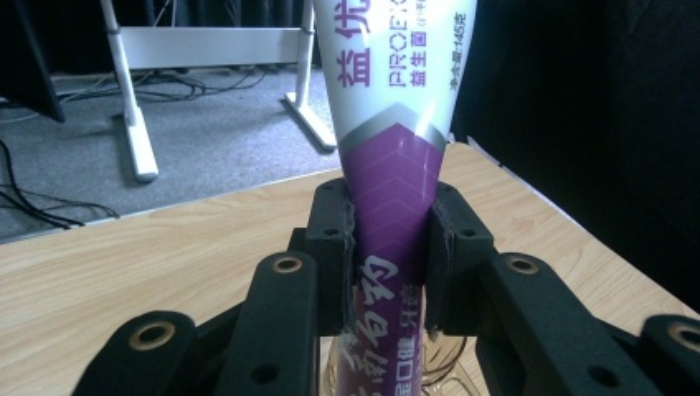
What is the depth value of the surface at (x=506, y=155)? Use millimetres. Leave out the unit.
1380

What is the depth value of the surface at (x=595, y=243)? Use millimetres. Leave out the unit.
462

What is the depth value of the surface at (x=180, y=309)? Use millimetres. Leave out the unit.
298

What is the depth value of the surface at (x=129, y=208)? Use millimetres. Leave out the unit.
1181

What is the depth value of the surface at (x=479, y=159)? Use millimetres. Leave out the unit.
576

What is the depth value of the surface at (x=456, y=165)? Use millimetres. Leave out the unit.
546

